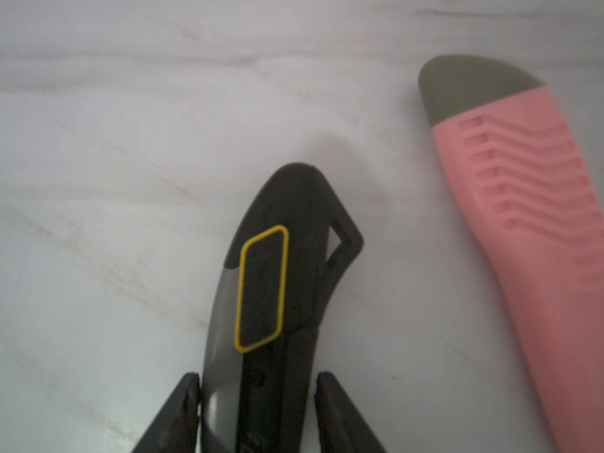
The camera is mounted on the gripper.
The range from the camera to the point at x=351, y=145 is 11.0 cm.
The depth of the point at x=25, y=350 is 9.8 cm.
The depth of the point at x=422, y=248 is 10.9 cm.
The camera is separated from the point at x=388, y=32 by 11.3 cm.
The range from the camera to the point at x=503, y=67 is 10.5 cm.
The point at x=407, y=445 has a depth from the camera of 10.5 cm.
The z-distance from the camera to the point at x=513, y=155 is 9.9 cm.
